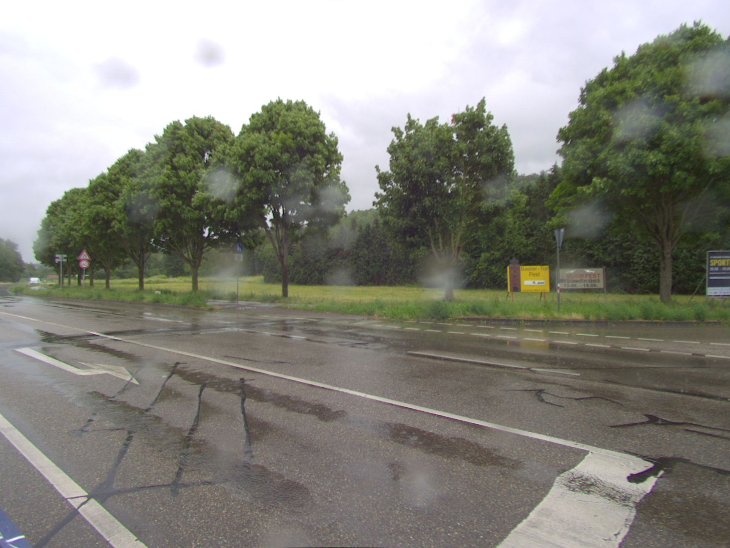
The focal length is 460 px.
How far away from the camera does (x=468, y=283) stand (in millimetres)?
49985

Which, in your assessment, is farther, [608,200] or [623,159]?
[608,200]

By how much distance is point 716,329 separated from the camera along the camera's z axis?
594 inches

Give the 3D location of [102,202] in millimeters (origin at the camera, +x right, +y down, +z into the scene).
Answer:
(-20916, -5545, 35138)

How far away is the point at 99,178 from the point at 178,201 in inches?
508

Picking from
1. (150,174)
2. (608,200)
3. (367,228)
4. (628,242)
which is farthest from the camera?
(367,228)

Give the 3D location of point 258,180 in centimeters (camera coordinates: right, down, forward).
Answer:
(-521, -446, 2207)

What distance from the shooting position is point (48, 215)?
58034 millimetres

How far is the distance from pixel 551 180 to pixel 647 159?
30096 mm

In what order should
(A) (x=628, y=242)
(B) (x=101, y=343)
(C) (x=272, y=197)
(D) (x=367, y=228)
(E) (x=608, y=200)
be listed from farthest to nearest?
(D) (x=367, y=228) > (A) (x=628, y=242) > (C) (x=272, y=197) > (E) (x=608, y=200) > (B) (x=101, y=343)

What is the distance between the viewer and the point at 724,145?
17481 mm

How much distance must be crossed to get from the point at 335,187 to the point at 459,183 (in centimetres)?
679

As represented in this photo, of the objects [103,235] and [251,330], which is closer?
[251,330]

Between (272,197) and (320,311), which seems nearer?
(320,311)

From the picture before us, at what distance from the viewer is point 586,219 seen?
73.9ft

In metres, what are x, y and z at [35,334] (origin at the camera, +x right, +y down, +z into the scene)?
(-8.26, 1.47, 10.96)

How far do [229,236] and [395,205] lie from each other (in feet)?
41.5

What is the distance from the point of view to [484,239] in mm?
21415

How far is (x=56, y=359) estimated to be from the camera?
301 inches

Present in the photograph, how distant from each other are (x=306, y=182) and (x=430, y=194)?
621 cm

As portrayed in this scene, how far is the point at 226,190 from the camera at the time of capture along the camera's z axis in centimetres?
2325

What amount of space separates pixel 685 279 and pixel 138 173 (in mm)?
41408

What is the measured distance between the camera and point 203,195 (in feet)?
77.4
